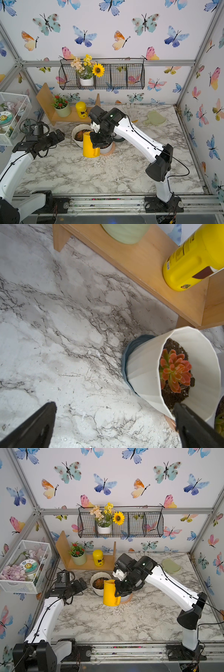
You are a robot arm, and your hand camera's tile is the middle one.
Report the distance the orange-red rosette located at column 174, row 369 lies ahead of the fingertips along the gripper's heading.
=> 3.8 in
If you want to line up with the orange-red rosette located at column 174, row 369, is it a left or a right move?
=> Right
